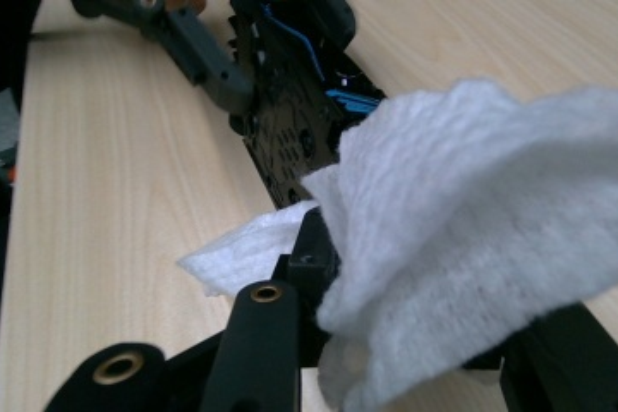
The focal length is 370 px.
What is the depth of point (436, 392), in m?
0.12
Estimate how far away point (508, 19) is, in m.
0.23
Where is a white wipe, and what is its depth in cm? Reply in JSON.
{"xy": [496, 212], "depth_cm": 6.0}
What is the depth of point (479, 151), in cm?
6.1
